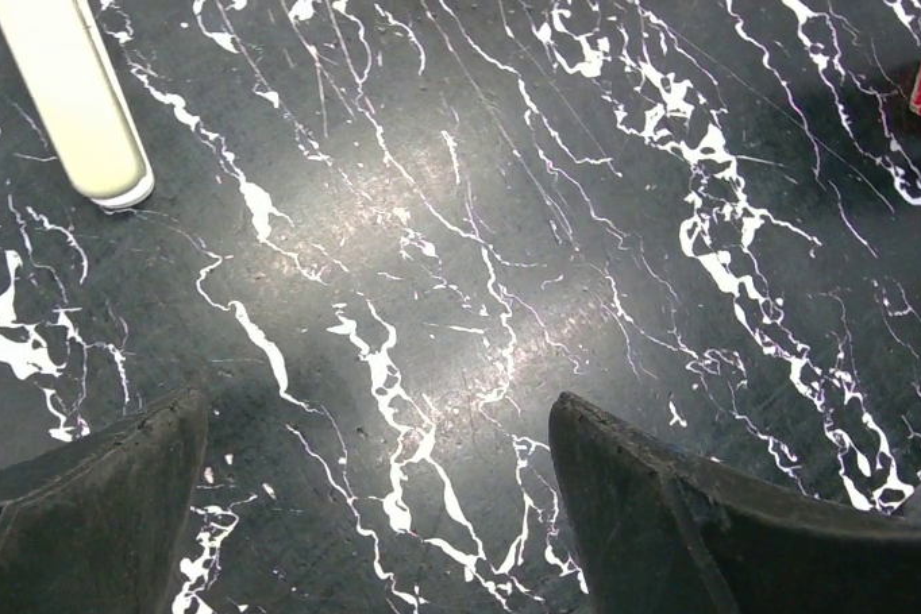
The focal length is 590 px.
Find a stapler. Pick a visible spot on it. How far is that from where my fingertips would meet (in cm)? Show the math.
Where the fingertips would meet: pixel (375, 399), depth ≈ 14.9 cm
Stapler: pixel (74, 95), depth ≈ 22.1 cm
Ahead = object depth - fingertip depth = 22.1 - 14.9 = 7.2 cm
Right of the fingertips ≈ -11.6 cm
Down from the fingertips ≈ -10.7 cm
Straight-line distance = sqrt(ahead^2 + right^2 + down^2) = sqrt(7.2^2 + (-11.6)^2 + (-10.7)^2) = 17.3 cm
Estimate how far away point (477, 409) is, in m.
0.29
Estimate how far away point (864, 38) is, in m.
0.34
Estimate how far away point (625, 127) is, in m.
0.31
